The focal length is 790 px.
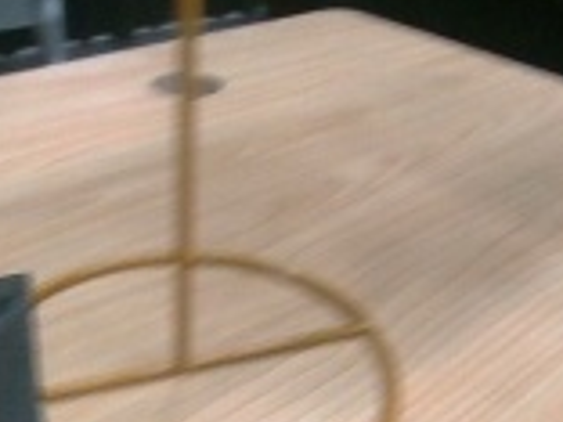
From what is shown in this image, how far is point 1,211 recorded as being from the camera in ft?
1.283

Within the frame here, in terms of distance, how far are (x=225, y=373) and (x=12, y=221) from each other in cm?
15.3

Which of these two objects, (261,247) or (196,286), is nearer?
(196,286)

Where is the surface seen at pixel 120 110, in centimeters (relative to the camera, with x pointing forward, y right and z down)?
(51.6, -10.4, -6.4)

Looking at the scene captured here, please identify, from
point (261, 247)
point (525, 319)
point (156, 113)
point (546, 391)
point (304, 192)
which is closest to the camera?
point (546, 391)

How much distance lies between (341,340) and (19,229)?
16.8 centimetres

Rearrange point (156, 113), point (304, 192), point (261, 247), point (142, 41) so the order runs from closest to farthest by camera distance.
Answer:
1. point (261, 247)
2. point (304, 192)
3. point (156, 113)
4. point (142, 41)

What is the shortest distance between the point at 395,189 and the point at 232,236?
108 mm

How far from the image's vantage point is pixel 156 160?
1.482 feet

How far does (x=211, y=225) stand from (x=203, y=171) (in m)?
0.062

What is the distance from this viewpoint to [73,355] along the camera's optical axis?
0.965 ft

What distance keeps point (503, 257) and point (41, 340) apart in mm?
218

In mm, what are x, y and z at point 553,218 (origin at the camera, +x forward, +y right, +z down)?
(420, 146, 4)

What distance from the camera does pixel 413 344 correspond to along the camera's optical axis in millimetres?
315

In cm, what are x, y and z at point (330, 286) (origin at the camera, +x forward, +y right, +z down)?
(34.2, 2.1, 3.4)

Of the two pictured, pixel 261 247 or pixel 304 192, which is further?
pixel 304 192

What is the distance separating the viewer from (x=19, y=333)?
90 millimetres

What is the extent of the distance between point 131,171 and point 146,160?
0.016 m

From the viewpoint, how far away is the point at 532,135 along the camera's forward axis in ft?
1.708

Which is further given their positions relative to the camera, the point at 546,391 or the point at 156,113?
the point at 156,113

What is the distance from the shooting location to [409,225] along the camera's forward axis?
0.402 m

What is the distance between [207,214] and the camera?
399mm

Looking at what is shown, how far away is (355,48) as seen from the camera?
664 mm
